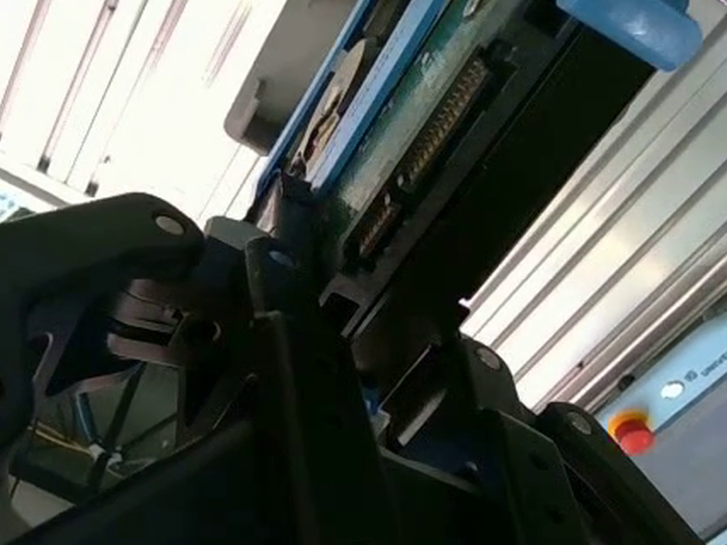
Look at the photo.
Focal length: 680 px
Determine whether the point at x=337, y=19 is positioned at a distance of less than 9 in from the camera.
Nope
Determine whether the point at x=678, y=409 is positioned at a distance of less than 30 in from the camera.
Yep
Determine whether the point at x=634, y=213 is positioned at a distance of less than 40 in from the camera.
Yep
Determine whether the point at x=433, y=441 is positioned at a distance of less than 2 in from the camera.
Nope
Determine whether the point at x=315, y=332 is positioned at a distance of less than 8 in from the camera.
Yep
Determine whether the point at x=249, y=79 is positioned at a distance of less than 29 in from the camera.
Yep
